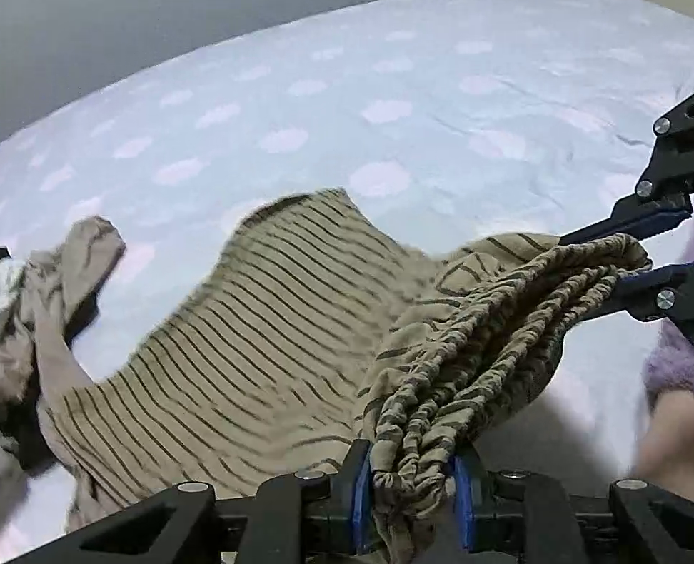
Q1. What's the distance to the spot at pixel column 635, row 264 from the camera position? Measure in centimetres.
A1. About 18.3 centimetres from the camera.

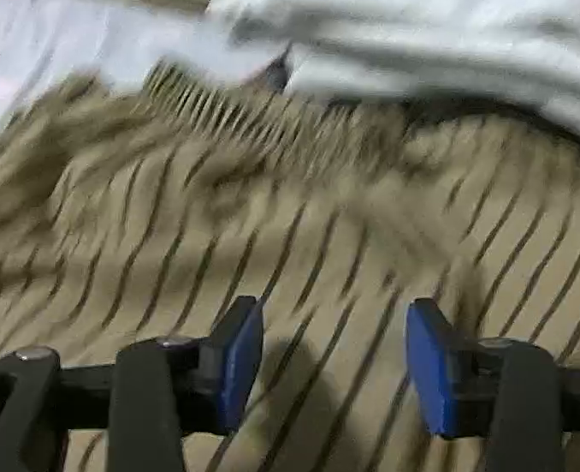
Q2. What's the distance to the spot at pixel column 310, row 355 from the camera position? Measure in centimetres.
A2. About 19.3 centimetres from the camera.

